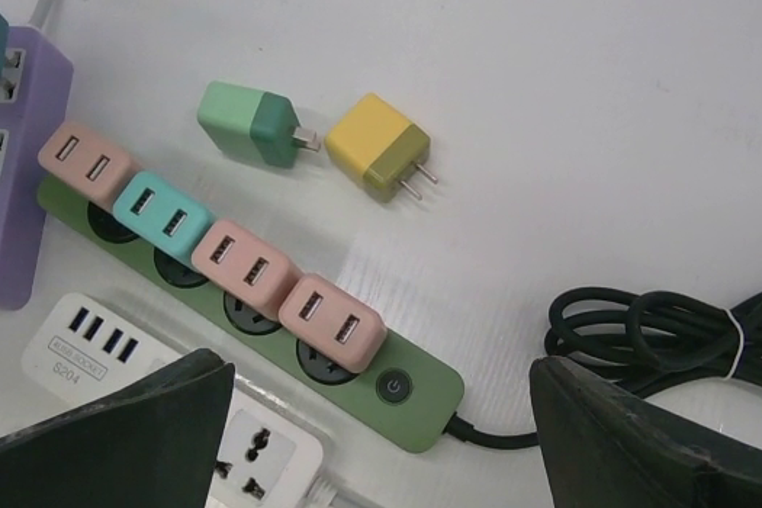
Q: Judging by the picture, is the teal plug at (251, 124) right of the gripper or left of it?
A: left
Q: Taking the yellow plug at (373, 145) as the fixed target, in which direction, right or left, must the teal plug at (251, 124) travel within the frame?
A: right
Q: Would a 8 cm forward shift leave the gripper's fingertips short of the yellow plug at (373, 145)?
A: yes
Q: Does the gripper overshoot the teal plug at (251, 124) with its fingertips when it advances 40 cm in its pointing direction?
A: yes
